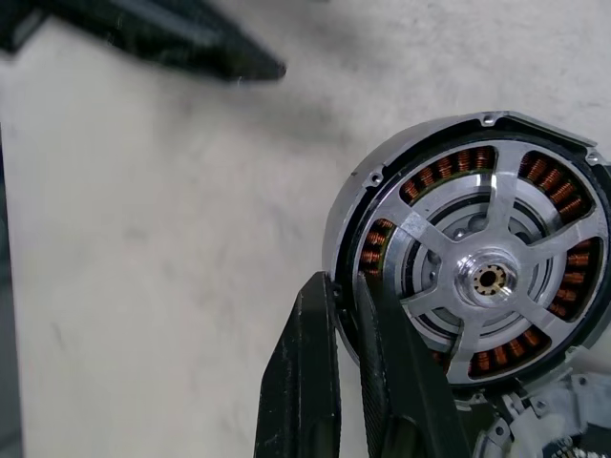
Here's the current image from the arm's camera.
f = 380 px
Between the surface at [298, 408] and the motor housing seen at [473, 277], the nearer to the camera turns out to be the surface at [298, 408].
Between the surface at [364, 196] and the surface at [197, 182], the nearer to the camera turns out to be the surface at [364, 196].
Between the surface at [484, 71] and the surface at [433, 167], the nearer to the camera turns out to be the surface at [433, 167].
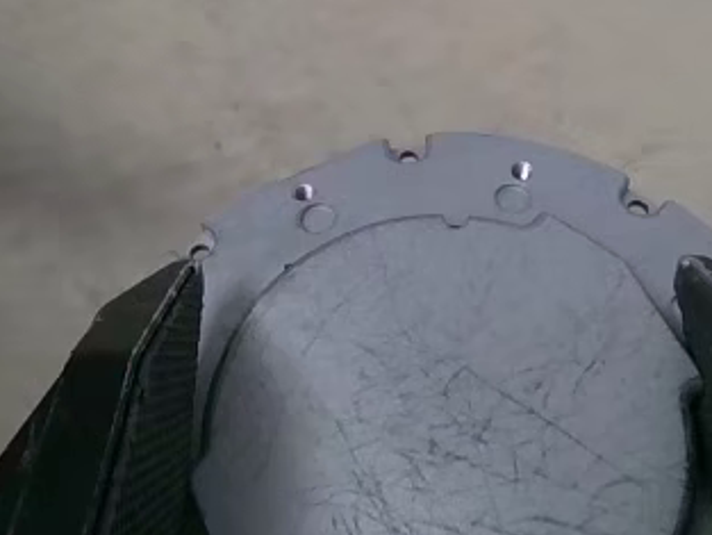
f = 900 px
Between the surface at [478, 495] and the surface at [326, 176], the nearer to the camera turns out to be the surface at [478, 495].
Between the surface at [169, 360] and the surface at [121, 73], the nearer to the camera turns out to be the surface at [169, 360].
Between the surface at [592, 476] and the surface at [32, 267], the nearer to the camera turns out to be the surface at [592, 476].
